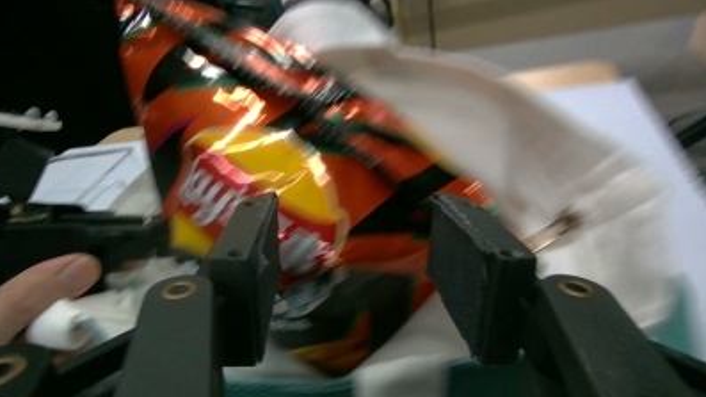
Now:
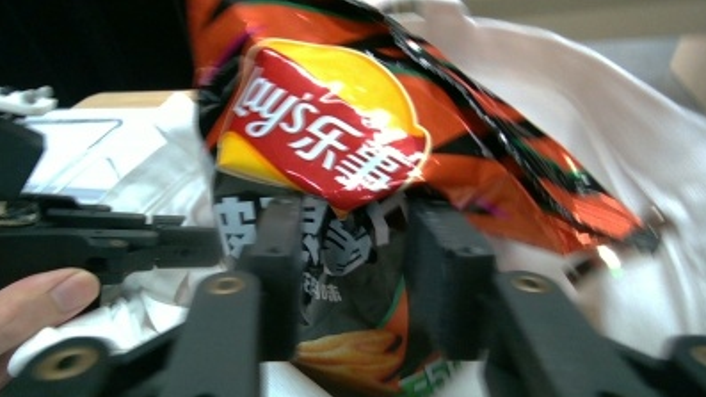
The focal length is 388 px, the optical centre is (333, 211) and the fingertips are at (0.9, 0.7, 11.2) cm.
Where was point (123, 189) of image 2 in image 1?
[128, 197]
